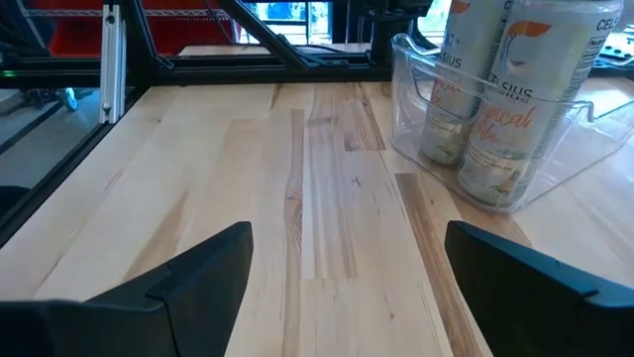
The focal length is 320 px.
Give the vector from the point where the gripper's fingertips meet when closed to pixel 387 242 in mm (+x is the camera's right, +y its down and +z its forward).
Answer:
(39, 30, 135)

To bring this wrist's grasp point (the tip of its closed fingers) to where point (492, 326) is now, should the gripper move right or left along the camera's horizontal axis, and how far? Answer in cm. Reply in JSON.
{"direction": "right", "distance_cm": 3.4}

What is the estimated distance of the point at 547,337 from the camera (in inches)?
2.55

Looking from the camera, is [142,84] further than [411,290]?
Yes

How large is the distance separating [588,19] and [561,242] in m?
0.16

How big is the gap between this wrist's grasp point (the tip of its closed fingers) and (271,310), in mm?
121

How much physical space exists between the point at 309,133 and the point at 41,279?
0.26 meters

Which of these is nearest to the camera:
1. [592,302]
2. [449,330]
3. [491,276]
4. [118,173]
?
[592,302]

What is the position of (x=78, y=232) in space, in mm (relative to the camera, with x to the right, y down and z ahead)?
(-193, 43, 252)

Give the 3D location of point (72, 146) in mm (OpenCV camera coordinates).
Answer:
(-291, -38, 370)

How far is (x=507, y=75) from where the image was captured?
8.36 inches

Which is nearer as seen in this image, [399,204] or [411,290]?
[411,290]

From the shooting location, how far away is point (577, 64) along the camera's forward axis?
19.1cm

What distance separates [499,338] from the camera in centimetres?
7.9

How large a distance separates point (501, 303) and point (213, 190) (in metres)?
0.26

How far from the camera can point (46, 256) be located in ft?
0.77

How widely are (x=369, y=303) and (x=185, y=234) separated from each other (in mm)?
149

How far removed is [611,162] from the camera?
0.32 m

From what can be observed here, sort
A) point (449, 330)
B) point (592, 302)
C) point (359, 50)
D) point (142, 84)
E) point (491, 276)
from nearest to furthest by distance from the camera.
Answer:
point (592, 302), point (491, 276), point (449, 330), point (142, 84), point (359, 50)

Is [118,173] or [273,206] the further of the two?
[118,173]

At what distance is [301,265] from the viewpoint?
0.23 meters

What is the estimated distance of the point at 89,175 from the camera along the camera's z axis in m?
0.31

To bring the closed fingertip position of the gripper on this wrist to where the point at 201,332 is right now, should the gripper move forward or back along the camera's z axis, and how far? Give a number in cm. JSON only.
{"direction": "back", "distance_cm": 3.8}

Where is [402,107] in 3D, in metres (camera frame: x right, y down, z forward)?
(0.085, -0.075, 0.337)

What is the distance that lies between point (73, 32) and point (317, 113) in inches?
88.91

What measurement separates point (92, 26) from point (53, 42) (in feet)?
0.93

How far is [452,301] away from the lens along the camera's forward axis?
206 mm
